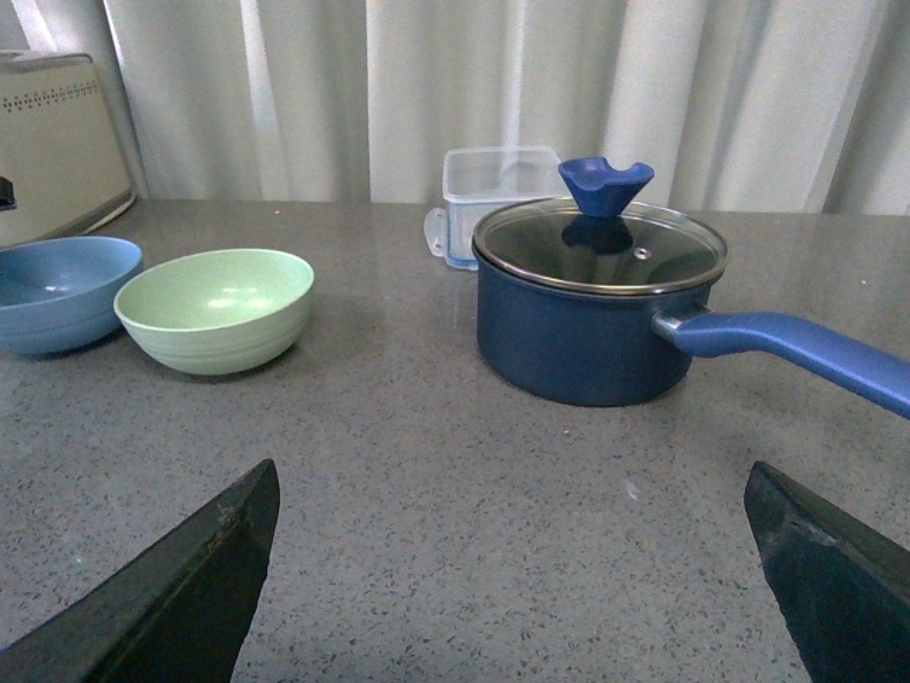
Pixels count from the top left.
<question>The gripper needs to line up with the dark navy pot near (x=596, y=320); what side-to-side move does that take?
a: right by 0.08m
b: left by 0.08m</question>
<answer>a</answer>
<question>Is the green bowl near (x=218, y=305) on the left or right of the gripper as seen in the photo?
a: right
b: left</question>
<answer>b</answer>
<question>Along the line the hand is pointing, how far ahead of the fingertips does the green bowl near (x=218, y=305) lie?
a: 0.20m
b: 1.07m
c: 0.61m
d: 0.34m</question>
<answer>d</answer>
